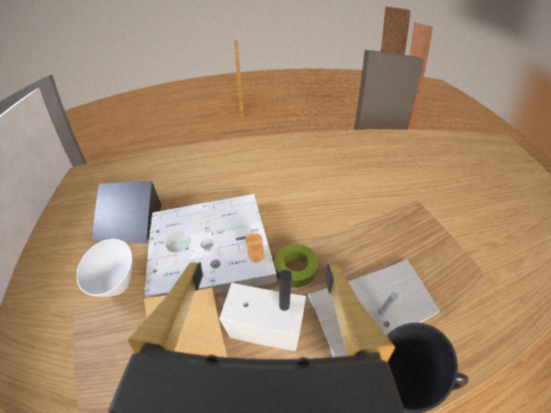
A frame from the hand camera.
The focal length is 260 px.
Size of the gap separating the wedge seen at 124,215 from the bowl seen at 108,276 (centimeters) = 4.4 cm
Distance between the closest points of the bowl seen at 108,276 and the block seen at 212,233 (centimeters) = 2.1 cm
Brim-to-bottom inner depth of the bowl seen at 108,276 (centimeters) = 3.9 cm
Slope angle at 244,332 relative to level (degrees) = 90°
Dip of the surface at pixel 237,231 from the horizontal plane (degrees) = 0°
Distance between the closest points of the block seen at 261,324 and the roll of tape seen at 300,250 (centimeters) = 4.2 cm
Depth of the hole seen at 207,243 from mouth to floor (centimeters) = 1.3 cm
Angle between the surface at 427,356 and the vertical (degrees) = 0°
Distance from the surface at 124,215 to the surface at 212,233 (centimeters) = 17.3 cm
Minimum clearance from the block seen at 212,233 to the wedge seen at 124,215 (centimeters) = 0.6 cm
